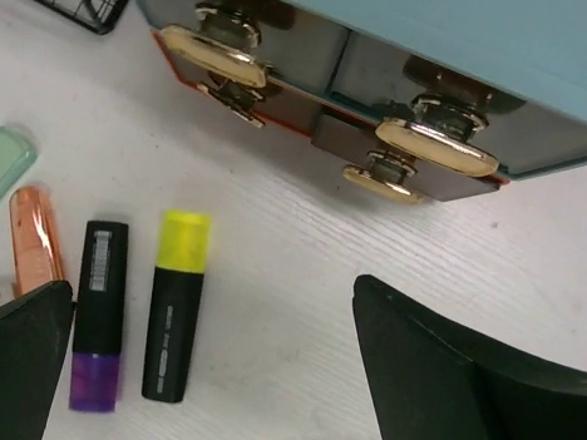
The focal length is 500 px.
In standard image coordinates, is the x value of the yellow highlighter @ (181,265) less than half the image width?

yes

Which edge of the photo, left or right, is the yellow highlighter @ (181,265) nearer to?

left

